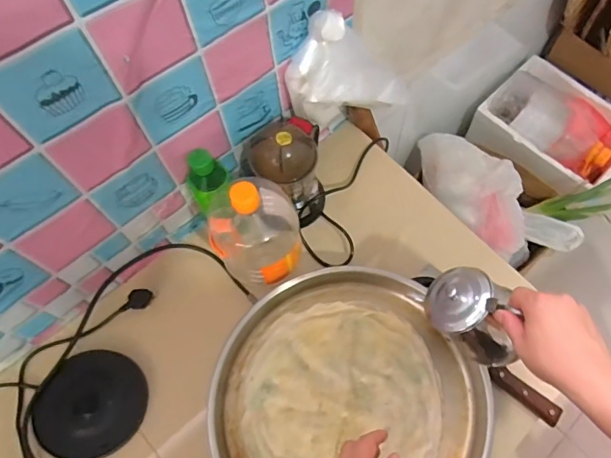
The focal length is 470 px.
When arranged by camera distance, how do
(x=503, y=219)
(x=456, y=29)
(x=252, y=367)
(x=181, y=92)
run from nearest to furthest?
(x=181, y=92) < (x=252, y=367) < (x=456, y=29) < (x=503, y=219)

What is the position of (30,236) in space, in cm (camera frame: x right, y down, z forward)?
(-32.0, 1.0, 59.6)

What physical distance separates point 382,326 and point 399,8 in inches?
20.25

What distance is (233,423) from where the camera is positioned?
63.8cm

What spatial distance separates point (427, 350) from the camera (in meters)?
0.66

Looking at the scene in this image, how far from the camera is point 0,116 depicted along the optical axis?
18.07 inches

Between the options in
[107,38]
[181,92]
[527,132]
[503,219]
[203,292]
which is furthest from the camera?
[527,132]

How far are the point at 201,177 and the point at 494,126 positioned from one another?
102.3 cm

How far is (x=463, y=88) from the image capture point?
1456 mm

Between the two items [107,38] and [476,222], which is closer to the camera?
[107,38]

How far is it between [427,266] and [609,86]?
3.930 ft

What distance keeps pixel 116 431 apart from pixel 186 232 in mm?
320

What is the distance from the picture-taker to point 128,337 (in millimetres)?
744

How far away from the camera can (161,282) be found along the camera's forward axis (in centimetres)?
77.8

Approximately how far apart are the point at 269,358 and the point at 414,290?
0.22m

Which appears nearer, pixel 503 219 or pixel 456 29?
pixel 456 29

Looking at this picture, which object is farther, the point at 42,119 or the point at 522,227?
the point at 522,227

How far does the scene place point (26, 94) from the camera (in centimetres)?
46.3

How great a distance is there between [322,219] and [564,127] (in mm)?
935

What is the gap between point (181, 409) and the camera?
72.2 cm

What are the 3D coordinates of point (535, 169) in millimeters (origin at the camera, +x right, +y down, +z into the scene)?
(672, -172, 1312)

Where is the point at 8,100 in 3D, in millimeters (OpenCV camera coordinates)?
(-261, -114, 455)

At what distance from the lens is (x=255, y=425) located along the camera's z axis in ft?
2.06
